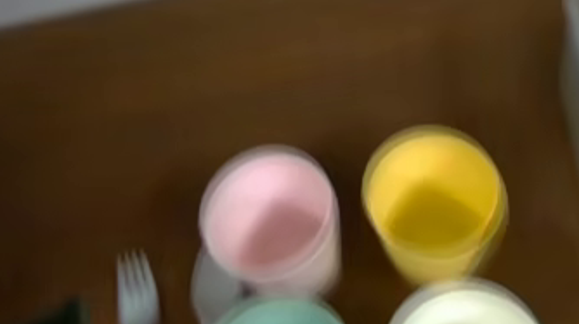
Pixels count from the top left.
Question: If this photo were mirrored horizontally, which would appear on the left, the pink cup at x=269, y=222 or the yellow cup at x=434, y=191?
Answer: the yellow cup

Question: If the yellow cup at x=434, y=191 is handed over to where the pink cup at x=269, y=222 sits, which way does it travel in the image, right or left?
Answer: left

